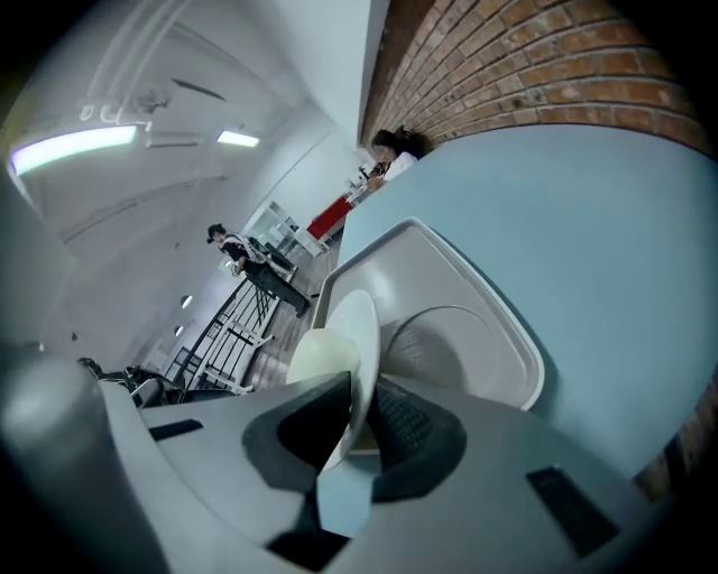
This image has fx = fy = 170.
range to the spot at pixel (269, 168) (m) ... 3.33
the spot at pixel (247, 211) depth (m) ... 3.94
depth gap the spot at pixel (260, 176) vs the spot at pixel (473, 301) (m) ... 3.30
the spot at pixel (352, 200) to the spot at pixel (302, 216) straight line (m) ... 3.00
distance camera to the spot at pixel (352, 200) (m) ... 1.63
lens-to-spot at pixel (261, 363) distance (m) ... 2.29
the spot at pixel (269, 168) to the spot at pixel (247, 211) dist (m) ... 1.34
